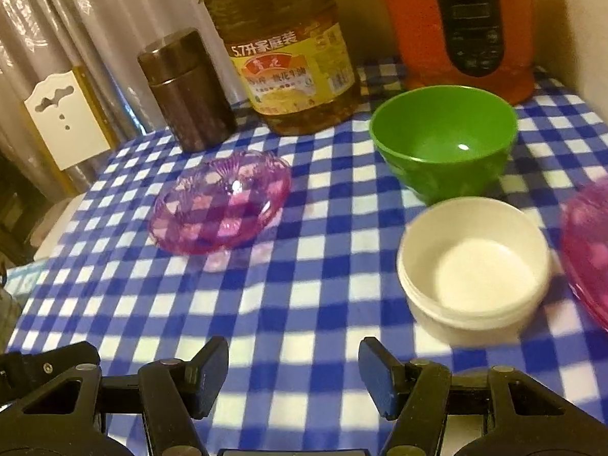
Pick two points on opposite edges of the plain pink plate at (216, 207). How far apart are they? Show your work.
Physical span ≈ 20.3 cm
Opposite edges: (151, 237), (289, 172)
Span in pixels = sqrt((289 - 151)^2 + (237 - 172)^2) = 153 px
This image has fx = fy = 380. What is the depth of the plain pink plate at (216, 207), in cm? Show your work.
Depth = focal length * physical span / span in pixels = 380 * 20.3 / 153 = 50.4 cm
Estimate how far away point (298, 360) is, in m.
0.303
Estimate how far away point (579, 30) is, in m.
0.351
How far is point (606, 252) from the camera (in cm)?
24.8
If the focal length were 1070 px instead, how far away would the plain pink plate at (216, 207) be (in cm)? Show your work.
Depth = focal length * physical span / span in pixels = 1070 * 20.3 / 153 = 142.0 cm
